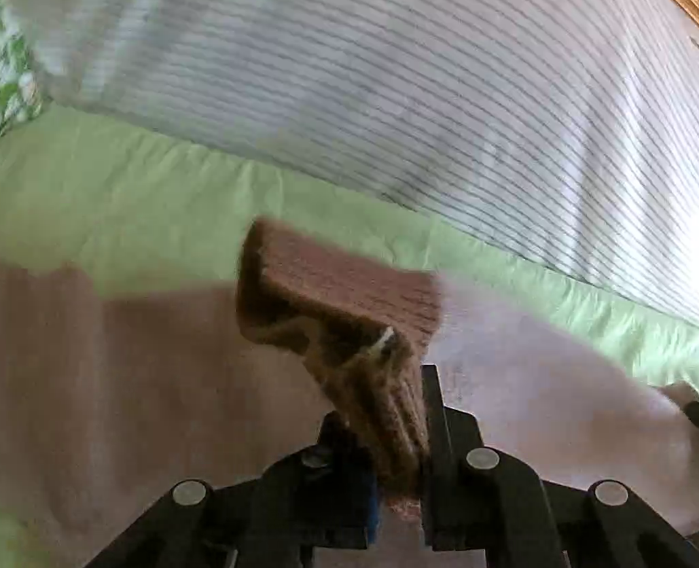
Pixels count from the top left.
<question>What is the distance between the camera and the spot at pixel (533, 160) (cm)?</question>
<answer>about 34.1 centimeters</answer>
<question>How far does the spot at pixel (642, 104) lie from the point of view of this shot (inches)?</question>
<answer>about 11.9 inches</answer>
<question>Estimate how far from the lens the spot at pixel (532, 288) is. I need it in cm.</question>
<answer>about 39.1 centimeters</answer>
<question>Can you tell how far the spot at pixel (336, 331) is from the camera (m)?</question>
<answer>about 0.079 meters</answer>
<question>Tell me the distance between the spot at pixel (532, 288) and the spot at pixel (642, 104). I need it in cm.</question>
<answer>about 22.1 centimeters</answer>
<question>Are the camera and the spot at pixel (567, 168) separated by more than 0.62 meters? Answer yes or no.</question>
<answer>no</answer>
